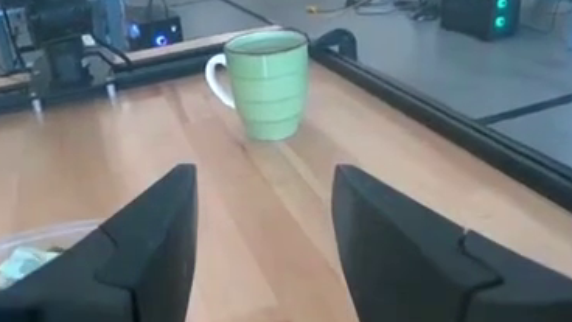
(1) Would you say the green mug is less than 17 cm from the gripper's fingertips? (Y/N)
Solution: N
